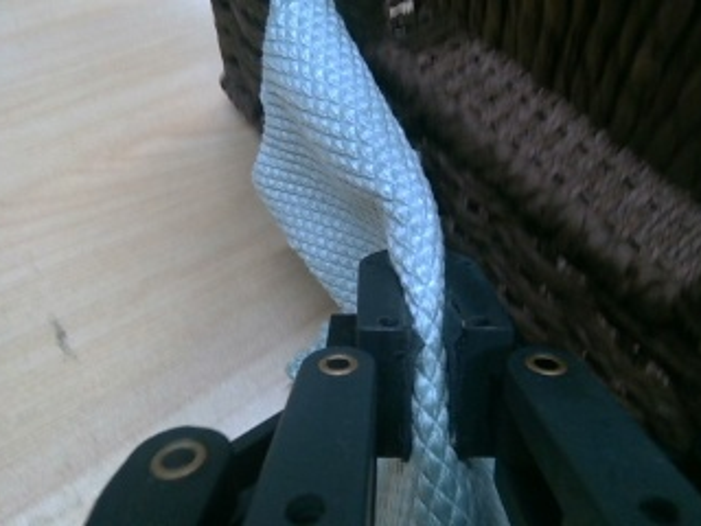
distance camera to the strap near <362, 174> (inches): 4
more distant: the spot at pixel <90, 174> or the spot at pixel <196, 378>: spot at pixel <90, 174>
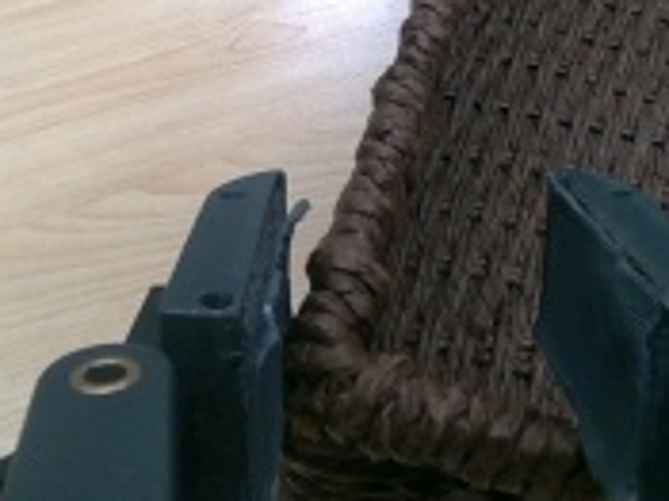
distance camera to the spot at pixel <475, 231> (inches): 10
more distant: the spot at pixel <55, 323> or the spot at pixel <128, 376>: spot at pixel <55, 323>
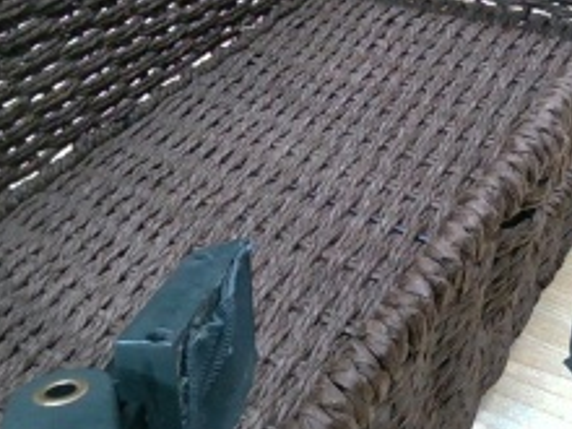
distance camera to the spot at pixel <29, 45> (inches): 11
more distant: the spot at pixel <271, 198> or the spot at pixel <191, 120>: spot at pixel <191, 120>
